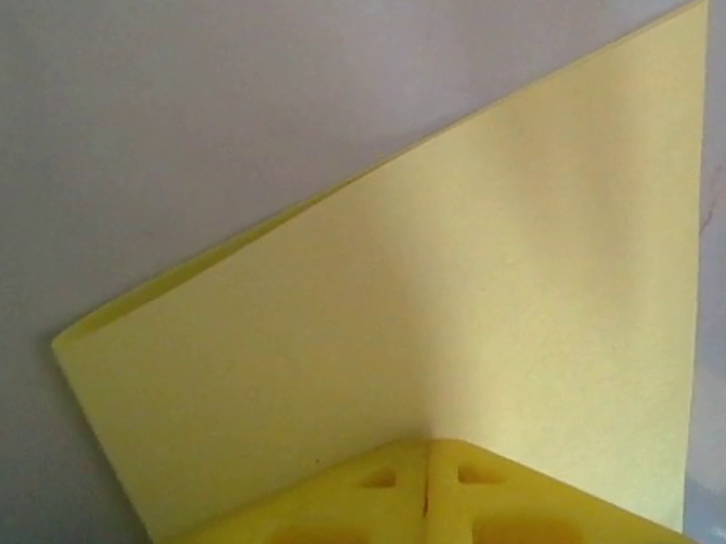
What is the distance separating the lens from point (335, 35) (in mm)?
65

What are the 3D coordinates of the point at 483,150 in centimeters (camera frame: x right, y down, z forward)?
(1.4, -1.4, 8.2)

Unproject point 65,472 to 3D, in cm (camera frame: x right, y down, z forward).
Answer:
(-2.6, 1.7, 6.5)

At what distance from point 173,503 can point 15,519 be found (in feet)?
0.05

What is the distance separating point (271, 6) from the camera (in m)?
0.06

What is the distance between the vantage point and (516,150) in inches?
3.37

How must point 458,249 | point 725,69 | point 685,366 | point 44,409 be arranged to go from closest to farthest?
point 44,409
point 458,249
point 725,69
point 685,366

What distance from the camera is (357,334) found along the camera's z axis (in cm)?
8.0

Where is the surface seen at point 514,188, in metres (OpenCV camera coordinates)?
(0.019, -0.011, 0.088)

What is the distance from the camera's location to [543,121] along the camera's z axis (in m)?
0.09

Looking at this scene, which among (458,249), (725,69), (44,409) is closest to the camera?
(44,409)

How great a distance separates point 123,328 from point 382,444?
0.04 meters

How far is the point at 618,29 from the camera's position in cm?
8.9

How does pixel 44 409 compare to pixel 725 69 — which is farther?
pixel 725 69

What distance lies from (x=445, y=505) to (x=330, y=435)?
17 millimetres

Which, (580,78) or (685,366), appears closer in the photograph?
(580,78)

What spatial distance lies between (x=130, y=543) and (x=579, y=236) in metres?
0.07

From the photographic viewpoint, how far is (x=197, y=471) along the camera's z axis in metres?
0.07

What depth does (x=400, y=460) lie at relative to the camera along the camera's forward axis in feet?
0.28

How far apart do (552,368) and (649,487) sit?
0.196 feet

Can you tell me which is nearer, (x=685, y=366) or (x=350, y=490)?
(x=350, y=490)

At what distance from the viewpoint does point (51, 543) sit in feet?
0.22
